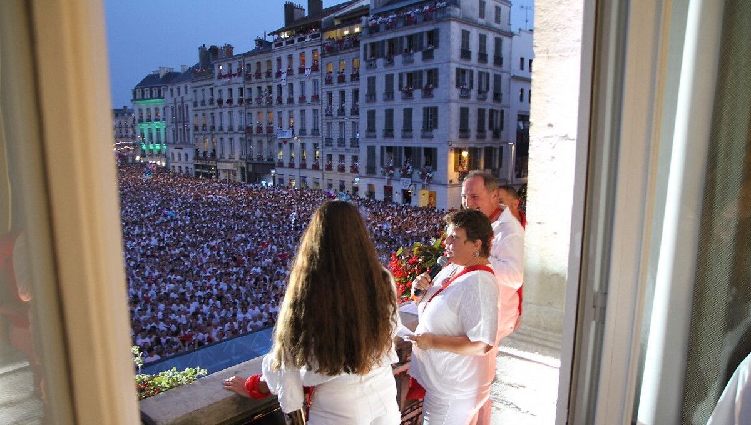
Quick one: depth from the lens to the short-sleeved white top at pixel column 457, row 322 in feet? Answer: 9.5
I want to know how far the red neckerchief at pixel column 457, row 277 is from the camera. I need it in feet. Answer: 9.5
